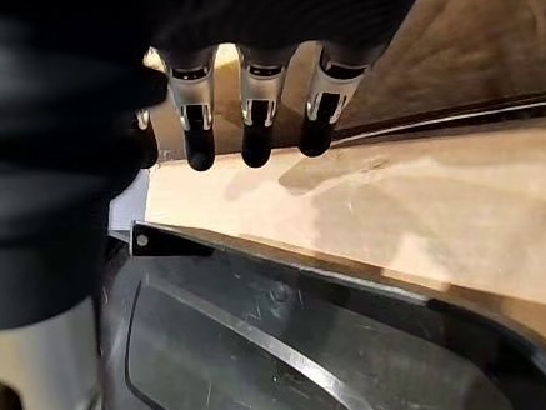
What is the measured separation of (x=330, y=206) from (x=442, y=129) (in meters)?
0.090

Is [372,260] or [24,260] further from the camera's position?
[372,260]

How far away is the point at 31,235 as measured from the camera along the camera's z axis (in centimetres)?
6.2

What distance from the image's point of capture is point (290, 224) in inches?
12.75

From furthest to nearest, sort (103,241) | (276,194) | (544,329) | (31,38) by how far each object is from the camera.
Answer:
1. (276,194)
2. (544,329)
3. (103,241)
4. (31,38)

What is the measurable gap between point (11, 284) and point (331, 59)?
10.6 cm

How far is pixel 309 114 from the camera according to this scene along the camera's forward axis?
18.7 centimetres

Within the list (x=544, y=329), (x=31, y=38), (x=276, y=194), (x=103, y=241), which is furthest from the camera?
(x=276, y=194)

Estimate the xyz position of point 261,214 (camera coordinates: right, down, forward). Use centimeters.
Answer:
(-1.0, 0.8, 34.2)

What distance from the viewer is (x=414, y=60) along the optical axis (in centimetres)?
23.1

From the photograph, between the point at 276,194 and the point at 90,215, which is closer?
the point at 90,215

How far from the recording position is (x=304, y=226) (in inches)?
12.45

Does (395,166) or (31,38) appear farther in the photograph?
(395,166)

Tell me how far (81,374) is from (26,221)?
0.045 meters

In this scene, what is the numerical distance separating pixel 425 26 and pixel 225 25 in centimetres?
14.8

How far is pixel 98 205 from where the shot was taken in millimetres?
69

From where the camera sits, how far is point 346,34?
0.320 feet

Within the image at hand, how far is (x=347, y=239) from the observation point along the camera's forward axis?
0.294 meters

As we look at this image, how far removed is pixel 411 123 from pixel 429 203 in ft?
0.189

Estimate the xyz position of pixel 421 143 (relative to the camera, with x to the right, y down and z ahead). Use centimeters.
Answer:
(9.8, -4.1, 28.0)

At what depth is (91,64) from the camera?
5.8cm

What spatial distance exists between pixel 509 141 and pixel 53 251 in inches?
10.05

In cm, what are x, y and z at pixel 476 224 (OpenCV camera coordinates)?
(12.0, 1.2, 24.9)
